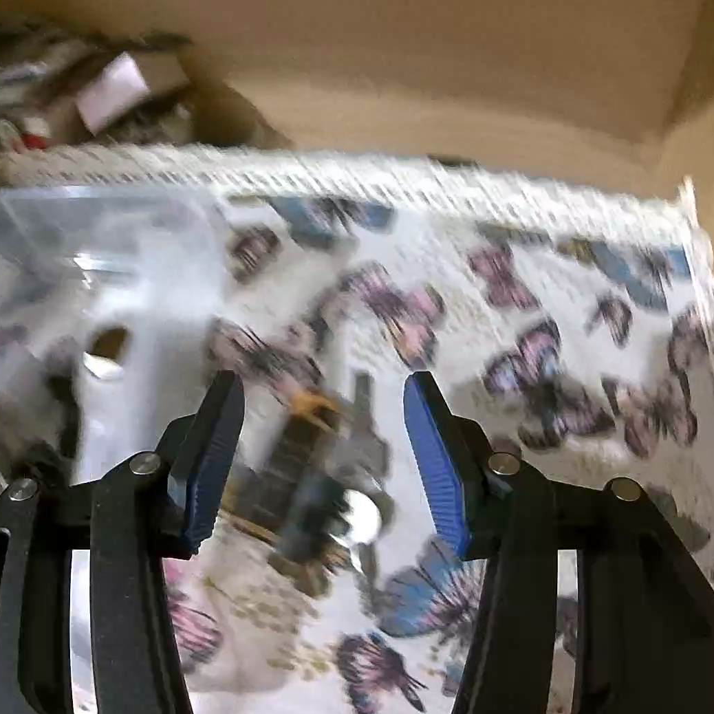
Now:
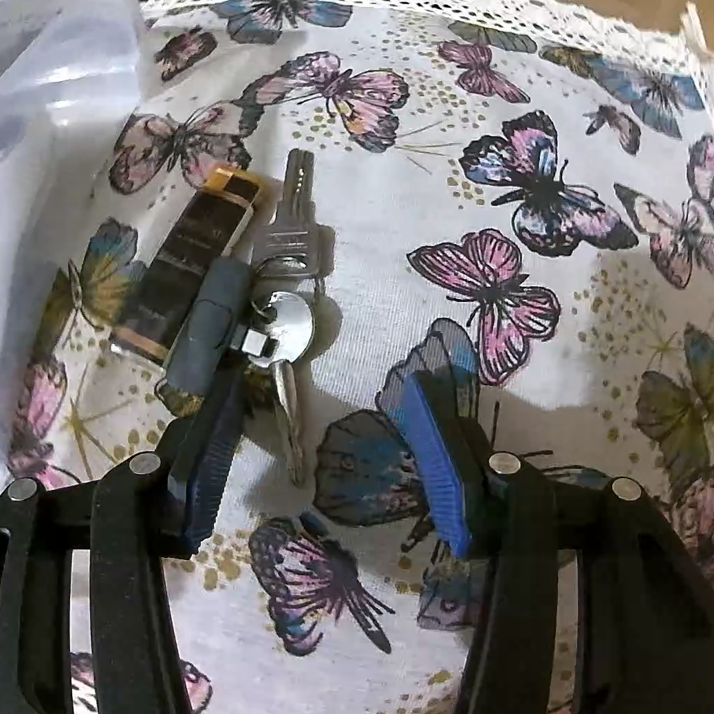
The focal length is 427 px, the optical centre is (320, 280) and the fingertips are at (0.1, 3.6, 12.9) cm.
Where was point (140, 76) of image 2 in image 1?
[219, 280]
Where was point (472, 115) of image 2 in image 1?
[493, 329]
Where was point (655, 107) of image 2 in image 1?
[647, 285]
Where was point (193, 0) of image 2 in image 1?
[254, 188]
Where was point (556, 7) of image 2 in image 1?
[569, 193]
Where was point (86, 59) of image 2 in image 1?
[164, 250]
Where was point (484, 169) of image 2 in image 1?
[500, 381]
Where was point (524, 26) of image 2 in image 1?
[542, 221]
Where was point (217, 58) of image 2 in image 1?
[284, 264]
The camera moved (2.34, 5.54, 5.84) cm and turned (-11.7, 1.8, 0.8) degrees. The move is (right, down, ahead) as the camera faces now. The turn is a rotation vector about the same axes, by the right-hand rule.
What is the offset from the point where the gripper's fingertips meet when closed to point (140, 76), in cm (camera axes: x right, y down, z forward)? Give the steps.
Match in image 1: (219, 280)
Lens distortion: too large to triangulate
Estimated depth ≈ 18.6 cm
Right of the camera ≈ -9.2 cm
Down from the camera ≈ -10.5 cm
Offset = (right, down, depth) − fingertips = (-9.2, -10.5, 18.6) − (0.1, 3.6, 12.9) = (-9.3, -14.1, 5.7) cm
Would the fingertips close on that exact spot? no
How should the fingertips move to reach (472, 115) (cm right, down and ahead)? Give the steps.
Match in image 1: (493, 329)
Lens distortion: too large to triangulate
Estimated depth ≈ 17.5 cm
Right of the camera ≈ 6.9 cm
Down from the camera ≈ -7.5 cm
Offset = (right, down, depth) − fingertips = (6.9, -7.5, 17.5) − (0.1, 3.6, 12.9) = (6.8, -11.1, 4.6) cm
Would the fingertips close on that exact spot? no
